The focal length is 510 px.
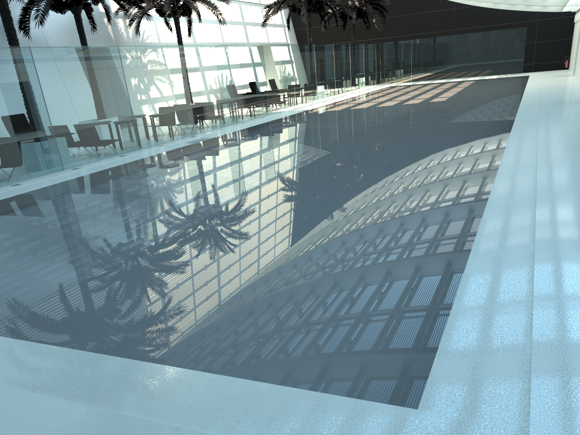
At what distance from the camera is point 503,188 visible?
7.20 m

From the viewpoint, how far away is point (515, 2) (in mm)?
29237

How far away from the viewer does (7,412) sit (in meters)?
2.92

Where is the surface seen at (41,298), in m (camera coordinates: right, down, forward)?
(-2.39, 0.77, 4.81)

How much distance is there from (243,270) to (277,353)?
1.73 m

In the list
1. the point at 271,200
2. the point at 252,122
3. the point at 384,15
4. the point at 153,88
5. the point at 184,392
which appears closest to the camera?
the point at 184,392

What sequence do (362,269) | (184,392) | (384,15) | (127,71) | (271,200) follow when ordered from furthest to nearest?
1. (384,15)
2. (127,71)
3. (271,200)
4. (362,269)
5. (184,392)

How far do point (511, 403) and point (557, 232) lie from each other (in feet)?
9.99

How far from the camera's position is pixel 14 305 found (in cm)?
468

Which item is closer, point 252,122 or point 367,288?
point 367,288

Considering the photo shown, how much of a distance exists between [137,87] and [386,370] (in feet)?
44.6

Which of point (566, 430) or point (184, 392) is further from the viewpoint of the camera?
point (184, 392)

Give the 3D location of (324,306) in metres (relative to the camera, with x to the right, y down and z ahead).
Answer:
(0.28, 0.72, 4.07)

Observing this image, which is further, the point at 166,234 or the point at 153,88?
the point at 153,88

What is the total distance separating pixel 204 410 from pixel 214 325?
114cm

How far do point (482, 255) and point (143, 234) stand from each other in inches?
163

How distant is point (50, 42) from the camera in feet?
67.4

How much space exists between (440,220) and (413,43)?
110 feet

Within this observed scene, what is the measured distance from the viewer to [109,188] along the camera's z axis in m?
10.0

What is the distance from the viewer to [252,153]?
12570 mm

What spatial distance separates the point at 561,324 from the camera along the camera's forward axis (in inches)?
132

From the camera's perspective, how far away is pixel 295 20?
41.0m

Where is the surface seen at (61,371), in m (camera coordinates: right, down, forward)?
(-1.58, 1.06, 3.39)
